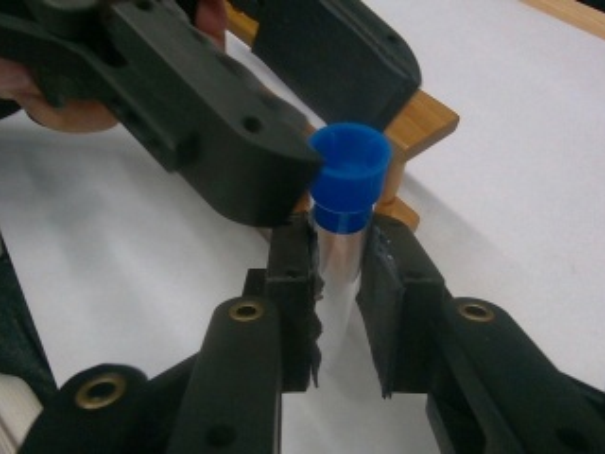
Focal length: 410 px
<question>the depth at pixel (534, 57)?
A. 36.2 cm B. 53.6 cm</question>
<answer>A</answer>
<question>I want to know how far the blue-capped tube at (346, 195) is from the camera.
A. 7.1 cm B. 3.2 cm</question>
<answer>A</answer>
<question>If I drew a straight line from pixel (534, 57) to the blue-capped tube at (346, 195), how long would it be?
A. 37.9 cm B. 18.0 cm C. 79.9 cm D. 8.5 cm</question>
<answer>A</answer>
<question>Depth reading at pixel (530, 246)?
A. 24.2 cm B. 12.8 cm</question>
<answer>A</answer>
